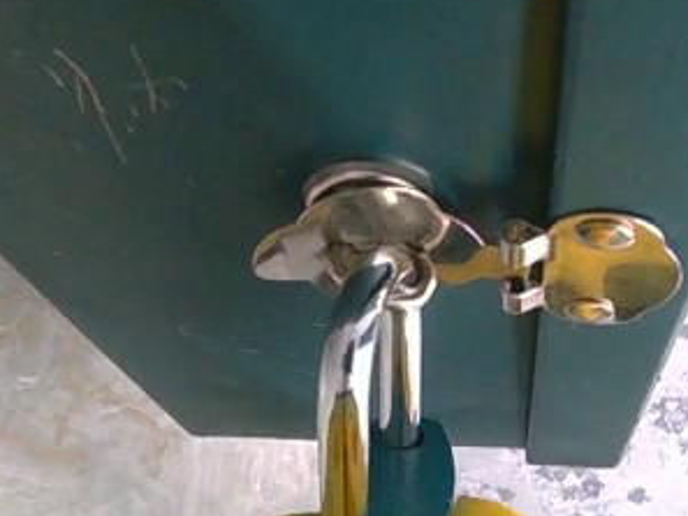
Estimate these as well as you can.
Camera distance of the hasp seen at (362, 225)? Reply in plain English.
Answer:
I'd say 8.1 cm.
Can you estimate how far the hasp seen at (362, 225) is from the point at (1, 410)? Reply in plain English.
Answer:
That's roughly 11.9 cm.
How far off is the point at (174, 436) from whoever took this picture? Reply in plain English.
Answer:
Approximately 25.0 cm.
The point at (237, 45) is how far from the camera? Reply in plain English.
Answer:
6.9 cm or so.
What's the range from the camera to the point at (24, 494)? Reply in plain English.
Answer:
The depth is 19.0 cm.
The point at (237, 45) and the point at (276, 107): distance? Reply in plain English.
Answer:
They're about 0.7 cm apart.
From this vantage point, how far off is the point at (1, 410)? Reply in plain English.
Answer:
17.4 cm.
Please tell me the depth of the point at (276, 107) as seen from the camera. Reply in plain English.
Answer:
It's roughly 7.4 cm from the lens.
